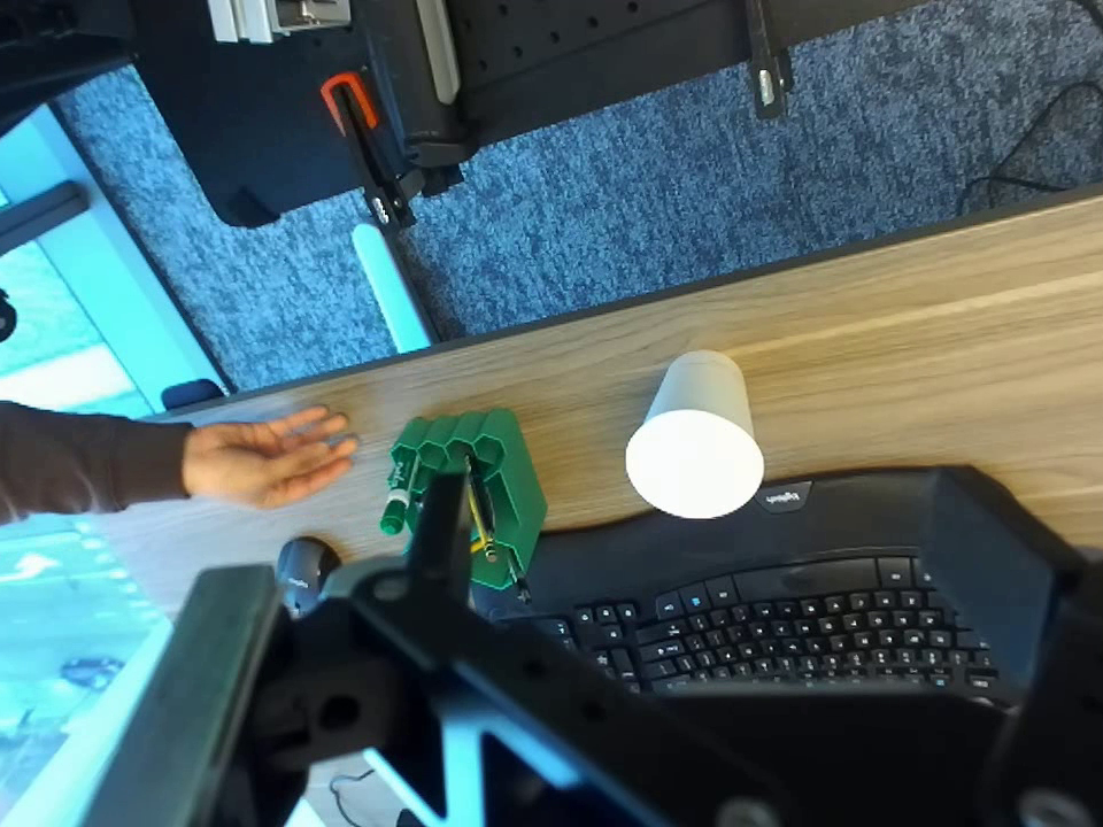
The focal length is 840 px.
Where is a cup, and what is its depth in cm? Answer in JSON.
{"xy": [695, 461], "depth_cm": 55.6}
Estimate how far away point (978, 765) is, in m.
0.09
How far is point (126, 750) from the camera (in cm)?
8.7
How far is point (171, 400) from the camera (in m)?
0.83
